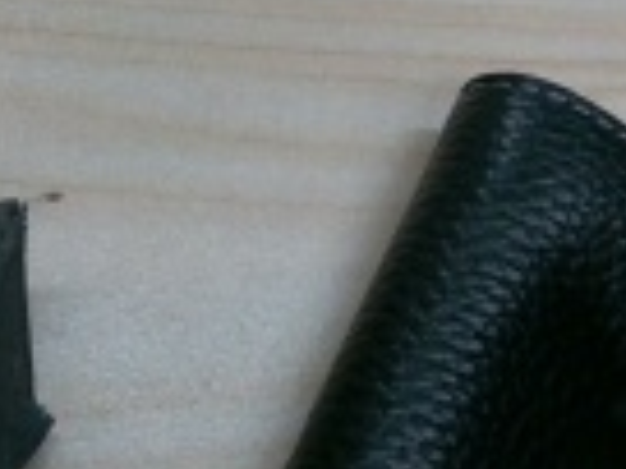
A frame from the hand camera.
Camera-to-spot at x=66, y=370 range (centimeters)? Reply in plain English. The depth of the spot at x=66, y=370 is 10.7 centimetres.
Need depth of the spot at x=614, y=310 from the camera. (Unit: centimeters) Reply in plain English. The spot at x=614, y=310 is at a depth of 10.5 centimetres.
Please report the distance between the lens and the spot at x=89, y=287. (Unit: centimeters) Reply in plain English. The depth at the spot at x=89, y=287 is 11.1 centimetres.
how far is the spot at x=329, y=342 from the spot at x=89, y=287 in real life
(Unit: centimeters) Reply in plain English. As the crow flies, the spot at x=89, y=287 to the spot at x=329, y=342 is 2.8 centimetres.
Compare the depth of the spot at x=329, y=342 and the spot at x=508, y=57. Which is farther? Reply in plain English. Of the spot at x=329, y=342 and the spot at x=508, y=57, the one with the larger depth is the spot at x=508, y=57.
I'd like to know the distance between the spot at x=508, y=57 and the spot at x=66, y=370. (Unit: centimeters) Reply in plain English. Straight-line distance, the spot at x=508, y=57 to the spot at x=66, y=370: 7.4 centimetres.
